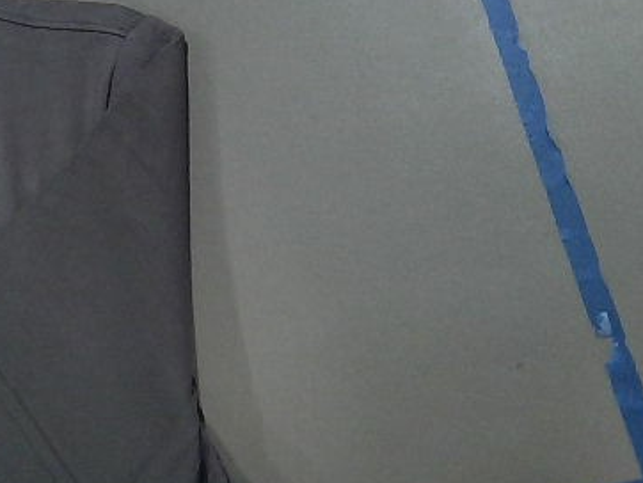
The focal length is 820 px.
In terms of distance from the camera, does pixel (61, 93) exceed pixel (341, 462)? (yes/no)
yes
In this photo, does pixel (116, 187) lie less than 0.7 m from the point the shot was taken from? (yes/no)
yes
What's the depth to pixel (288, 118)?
0.356 m
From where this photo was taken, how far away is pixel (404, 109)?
0.346 m
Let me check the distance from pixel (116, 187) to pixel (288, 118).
0.084 m
